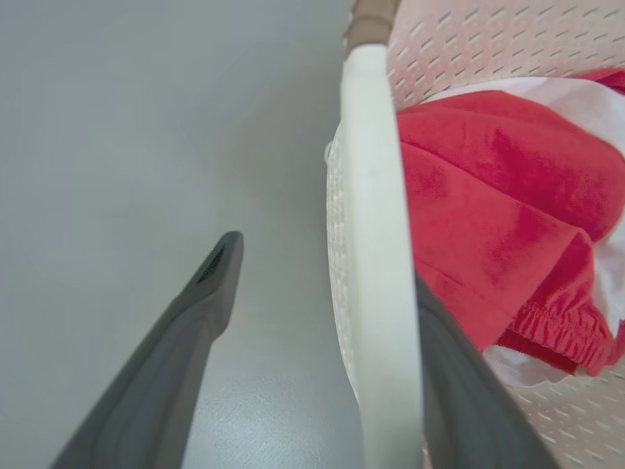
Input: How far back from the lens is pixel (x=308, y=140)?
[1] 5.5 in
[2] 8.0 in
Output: 2
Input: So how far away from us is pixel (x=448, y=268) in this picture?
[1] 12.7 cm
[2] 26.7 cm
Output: 1
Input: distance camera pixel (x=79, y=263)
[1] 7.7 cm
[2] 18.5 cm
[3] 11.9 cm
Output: 2
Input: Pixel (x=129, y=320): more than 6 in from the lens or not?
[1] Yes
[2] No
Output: 1
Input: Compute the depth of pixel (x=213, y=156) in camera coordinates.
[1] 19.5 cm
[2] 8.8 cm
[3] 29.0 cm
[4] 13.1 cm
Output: 1
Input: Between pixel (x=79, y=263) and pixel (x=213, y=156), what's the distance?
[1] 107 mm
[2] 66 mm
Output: 1
